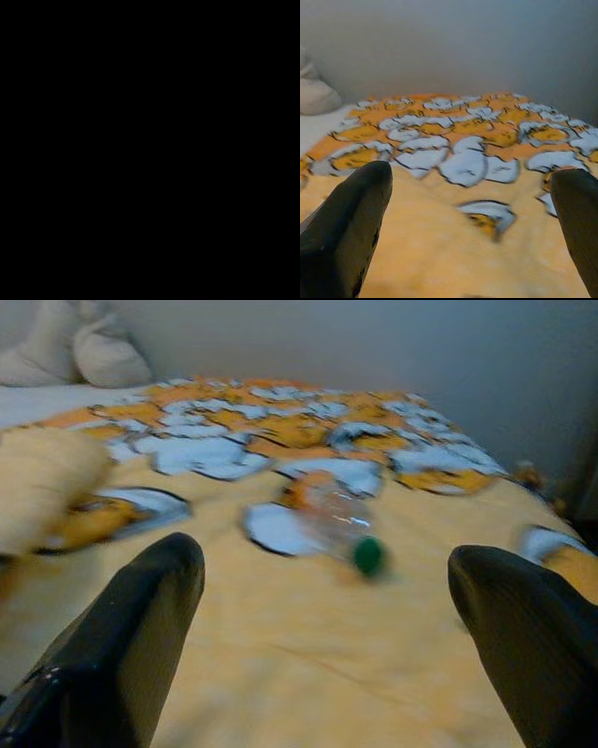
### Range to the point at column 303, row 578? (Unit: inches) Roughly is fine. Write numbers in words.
Twelve inches.

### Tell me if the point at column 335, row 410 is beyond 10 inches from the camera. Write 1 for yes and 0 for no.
1

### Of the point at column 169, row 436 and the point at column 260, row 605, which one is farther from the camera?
The point at column 169, row 436.

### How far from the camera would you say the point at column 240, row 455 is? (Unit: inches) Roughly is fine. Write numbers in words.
Twenty-three inches.

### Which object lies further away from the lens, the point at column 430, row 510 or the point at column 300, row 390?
The point at column 300, row 390.

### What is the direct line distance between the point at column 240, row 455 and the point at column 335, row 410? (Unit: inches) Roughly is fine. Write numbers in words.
Sixteen inches.

